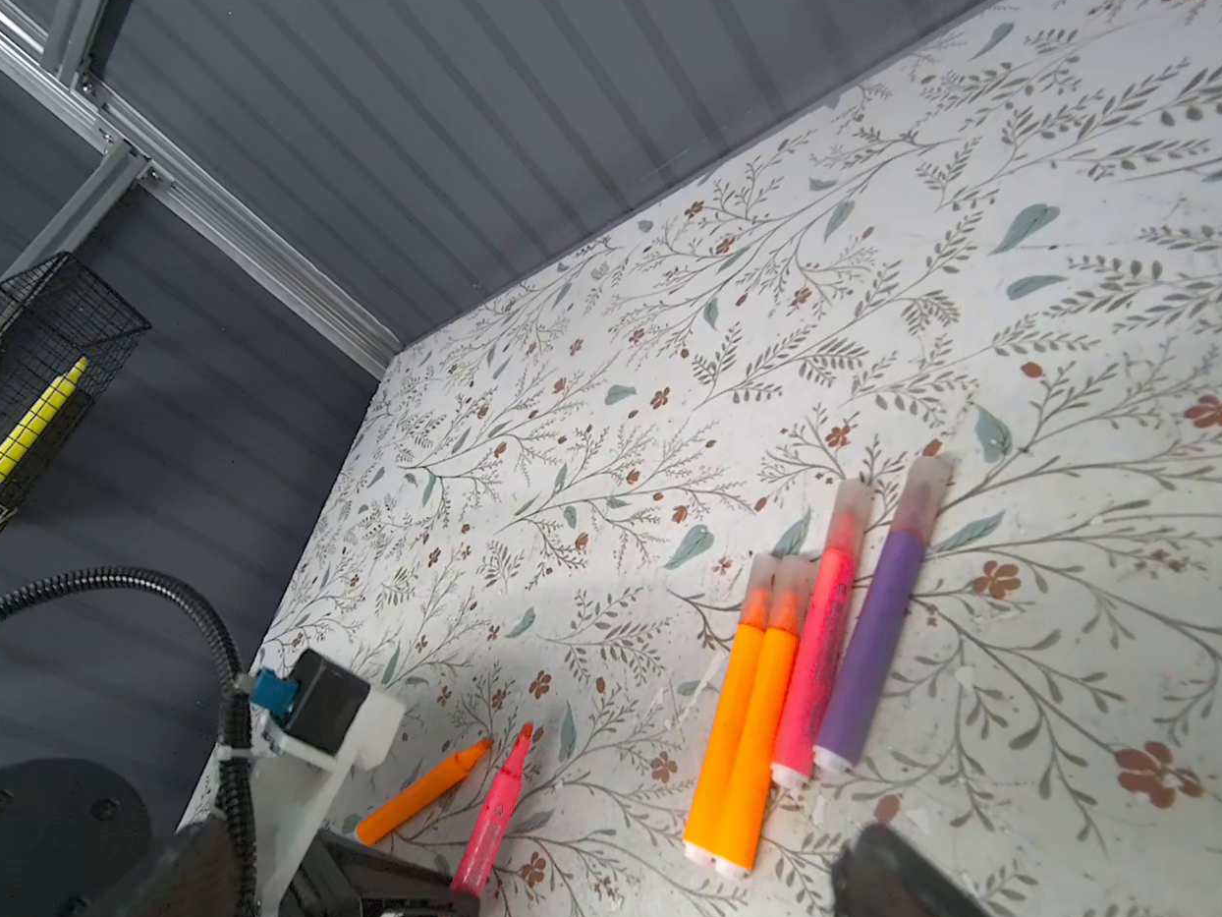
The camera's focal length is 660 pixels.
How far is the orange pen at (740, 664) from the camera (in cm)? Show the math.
Actual span ≈ 13.7 cm
Edges: (695, 861), (766, 554)
Span in the image = √((766 − 695)² + (861 − 554)²) = 315 px
Depth = focal length × actual span ÷ span in the image = 660 × 13.7 ÷ 315 = 28.7 cm
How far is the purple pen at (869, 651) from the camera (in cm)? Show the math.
Actual span ≈ 13.8 cm
Edges: (831, 775), (930, 457)
Span in the image = √((930 − 831)² + (775 − 457)²) = 333 px
Depth = focal length × actual span ÷ span in the image = 660 × 13.8 ÷ 333 = 27.4 cm
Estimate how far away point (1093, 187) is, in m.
0.315
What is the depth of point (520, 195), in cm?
70.7
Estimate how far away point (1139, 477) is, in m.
0.243
